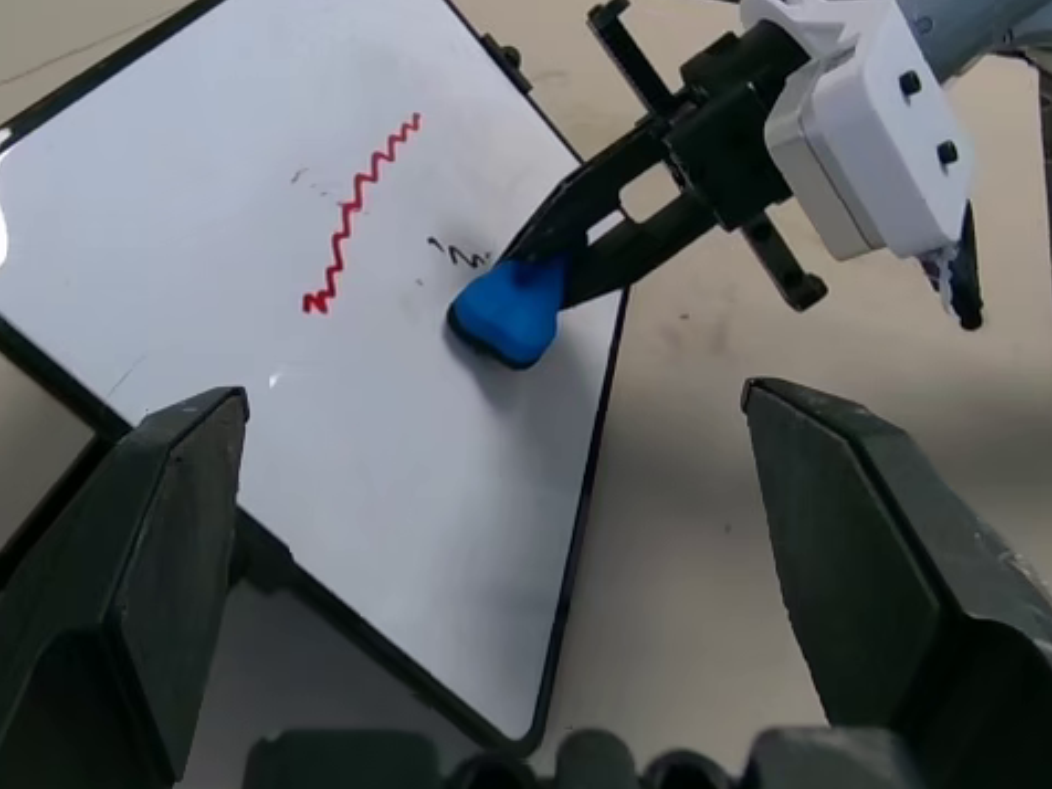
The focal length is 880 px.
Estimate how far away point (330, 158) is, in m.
0.157
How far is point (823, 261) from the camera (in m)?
0.245
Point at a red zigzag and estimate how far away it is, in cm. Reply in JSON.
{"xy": [398, 138], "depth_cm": 17.6}
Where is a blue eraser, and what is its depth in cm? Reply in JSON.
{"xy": [502, 314], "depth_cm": 16.0}
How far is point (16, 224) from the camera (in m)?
0.106
